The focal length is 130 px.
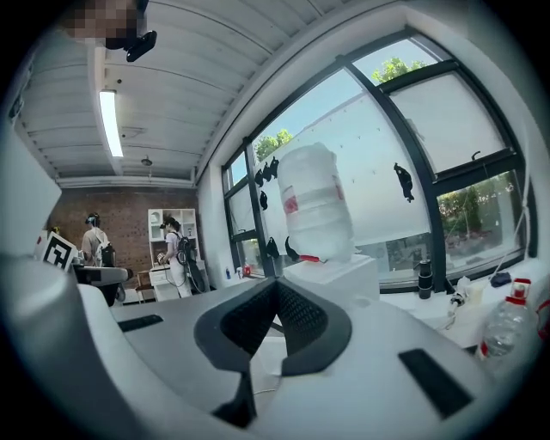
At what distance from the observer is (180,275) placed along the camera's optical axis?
163.8 centimetres

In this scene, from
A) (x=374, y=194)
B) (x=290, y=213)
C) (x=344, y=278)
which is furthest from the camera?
(x=374, y=194)

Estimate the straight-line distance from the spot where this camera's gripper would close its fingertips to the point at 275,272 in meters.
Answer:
1.746

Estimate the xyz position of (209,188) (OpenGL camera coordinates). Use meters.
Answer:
(-1.402, 0.580, -2.508)

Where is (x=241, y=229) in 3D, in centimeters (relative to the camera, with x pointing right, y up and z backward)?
(-58.3, -21.6, -215.1)

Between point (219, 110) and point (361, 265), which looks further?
point (219, 110)

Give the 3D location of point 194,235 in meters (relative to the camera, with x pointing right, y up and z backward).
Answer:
(-1.951, -0.449, -2.790)

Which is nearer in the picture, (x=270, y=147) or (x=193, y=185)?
(x=270, y=147)

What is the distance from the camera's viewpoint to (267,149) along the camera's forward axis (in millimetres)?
1696

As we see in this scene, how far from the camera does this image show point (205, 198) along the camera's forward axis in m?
2.701

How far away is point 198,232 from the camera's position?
3.023 m

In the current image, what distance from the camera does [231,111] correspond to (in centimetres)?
152.9

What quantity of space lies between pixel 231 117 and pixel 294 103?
0.942 m

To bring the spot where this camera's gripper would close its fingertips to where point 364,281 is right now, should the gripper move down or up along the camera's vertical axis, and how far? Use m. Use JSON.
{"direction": "down", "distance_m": 0.174}

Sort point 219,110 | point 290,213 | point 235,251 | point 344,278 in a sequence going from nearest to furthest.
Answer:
1. point 344,278
2. point 290,213
3. point 219,110
4. point 235,251

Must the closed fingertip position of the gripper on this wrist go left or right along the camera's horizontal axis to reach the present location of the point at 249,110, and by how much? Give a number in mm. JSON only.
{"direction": "left", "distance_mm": 353}

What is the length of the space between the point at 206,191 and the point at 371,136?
2.941 m

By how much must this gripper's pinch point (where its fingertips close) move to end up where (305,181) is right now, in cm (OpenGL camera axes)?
(11.2, 17.7, -34.3)

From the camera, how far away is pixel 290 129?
1395 millimetres

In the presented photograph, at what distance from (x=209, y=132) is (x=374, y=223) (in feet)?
9.206

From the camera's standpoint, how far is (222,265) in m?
2.236

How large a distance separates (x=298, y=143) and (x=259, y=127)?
85.9cm

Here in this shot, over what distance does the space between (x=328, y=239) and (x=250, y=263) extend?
1.998m

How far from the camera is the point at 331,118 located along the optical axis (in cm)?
102.3

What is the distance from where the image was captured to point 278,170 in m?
0.569

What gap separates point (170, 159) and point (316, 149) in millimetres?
3332

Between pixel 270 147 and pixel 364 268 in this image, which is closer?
pixel 364 268
